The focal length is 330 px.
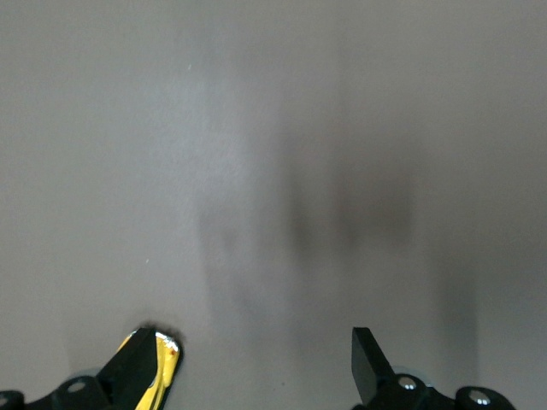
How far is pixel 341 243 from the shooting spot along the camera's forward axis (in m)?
0.260

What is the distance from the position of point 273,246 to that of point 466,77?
7.69 inches

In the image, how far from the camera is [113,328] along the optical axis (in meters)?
0.261

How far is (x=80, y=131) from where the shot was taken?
244mm

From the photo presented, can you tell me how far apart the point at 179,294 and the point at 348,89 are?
0.204 m

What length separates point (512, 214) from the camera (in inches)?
10.30

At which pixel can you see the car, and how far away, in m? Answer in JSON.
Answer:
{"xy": [164, 370], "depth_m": 0.256}

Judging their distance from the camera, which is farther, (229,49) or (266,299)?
(266,299)

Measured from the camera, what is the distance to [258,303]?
10.36 inches

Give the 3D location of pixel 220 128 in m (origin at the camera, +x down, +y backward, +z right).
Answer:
(-0.060, -0.247, -0.042)

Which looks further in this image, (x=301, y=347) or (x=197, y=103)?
(x=301, y=347)

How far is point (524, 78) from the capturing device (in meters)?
0.250

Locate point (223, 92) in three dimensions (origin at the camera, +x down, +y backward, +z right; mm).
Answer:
(-86, -244, -39)

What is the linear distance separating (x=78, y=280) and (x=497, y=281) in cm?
33.5

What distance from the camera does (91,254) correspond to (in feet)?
0.832

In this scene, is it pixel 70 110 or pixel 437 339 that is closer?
pixel 70 110

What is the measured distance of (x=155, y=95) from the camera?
0.243 m

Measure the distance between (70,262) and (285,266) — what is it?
16.7 centimetres
